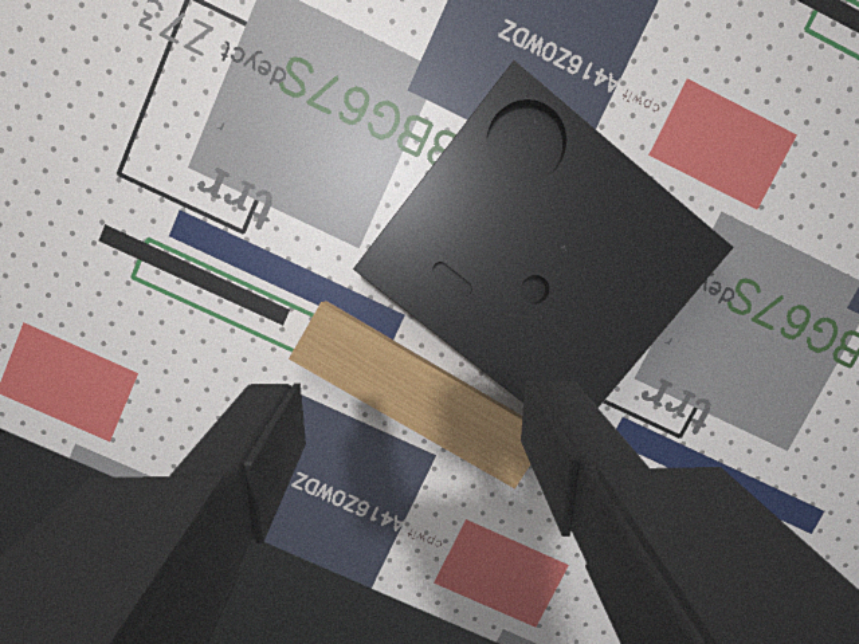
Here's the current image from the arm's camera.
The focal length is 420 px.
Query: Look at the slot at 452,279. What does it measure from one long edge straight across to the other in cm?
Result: about 0.8 cm
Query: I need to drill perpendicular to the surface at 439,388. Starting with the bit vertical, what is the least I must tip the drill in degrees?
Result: about 0°
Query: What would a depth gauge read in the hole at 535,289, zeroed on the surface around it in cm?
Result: about 0.9 cm
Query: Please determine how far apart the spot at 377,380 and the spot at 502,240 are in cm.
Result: about 9.6 cm
